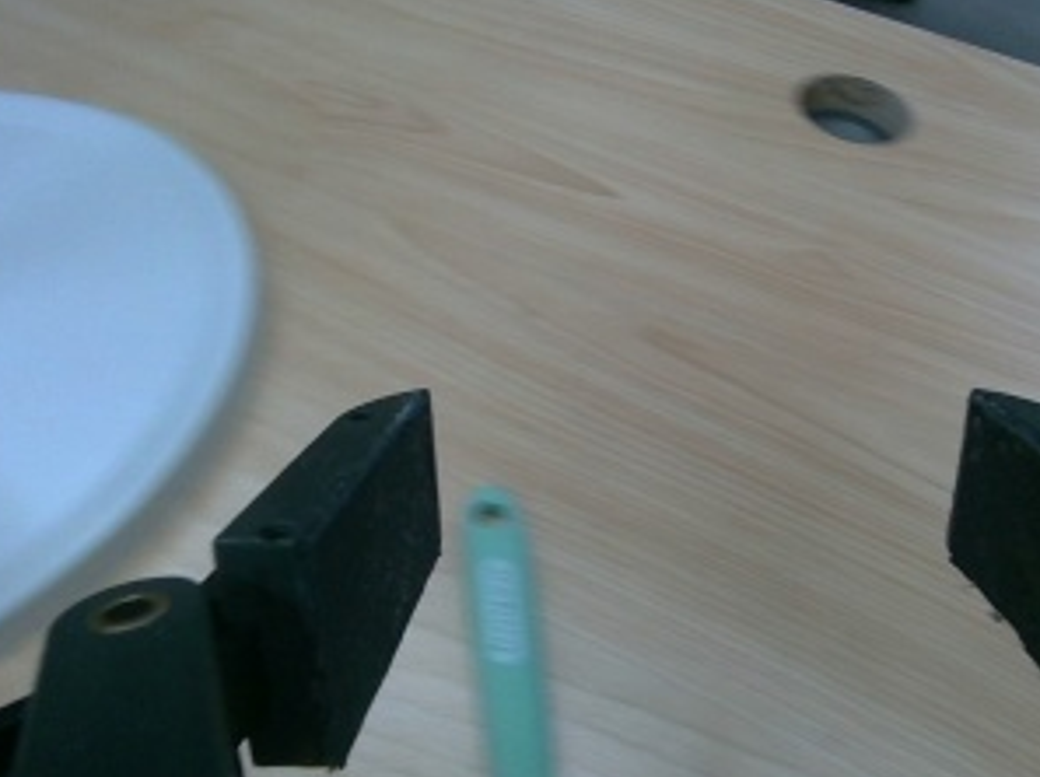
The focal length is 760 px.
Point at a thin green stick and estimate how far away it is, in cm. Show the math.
Position in the image: (505, 642)
Endpoints: (479, 652), (545, 644)
Apparent span = sqrt((545 - 479)**2 + (652 - 644)**2) = 66 px
True span ~ 1.5 cm
Distance from the camera = focal length * true span / apparent span = 760 * 1.5 / 66 = 17.3 cm
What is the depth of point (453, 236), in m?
0.248
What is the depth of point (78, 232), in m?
0.218
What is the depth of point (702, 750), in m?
0.164
